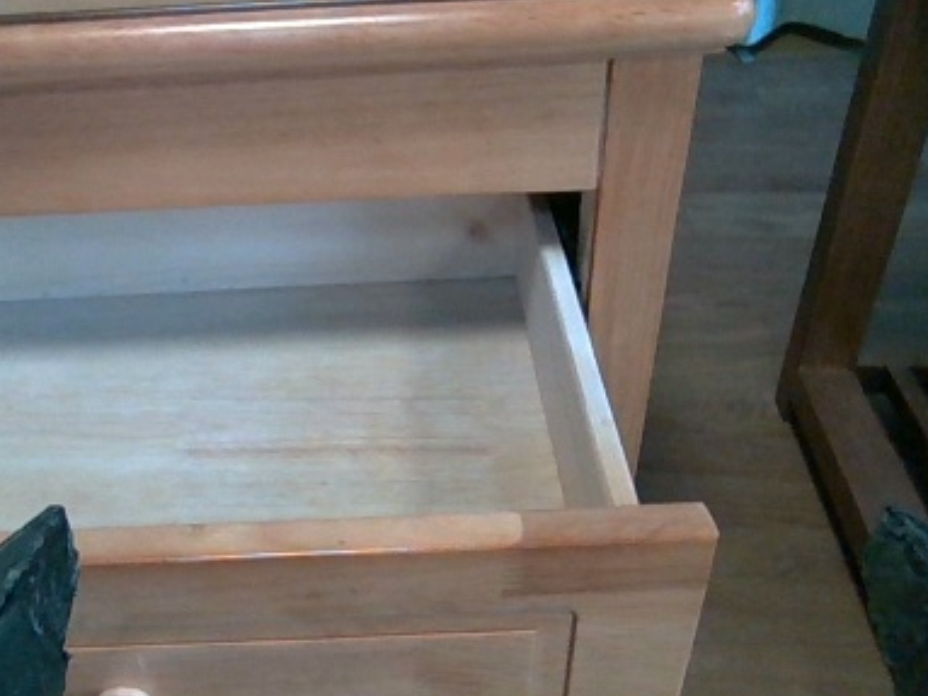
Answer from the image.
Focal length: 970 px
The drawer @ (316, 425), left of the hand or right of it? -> left
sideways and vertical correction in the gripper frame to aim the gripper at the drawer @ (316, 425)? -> left 3.7 centimeters, down 21.1 centimeters
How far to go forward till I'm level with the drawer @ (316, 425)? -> about 30.3 centimeters
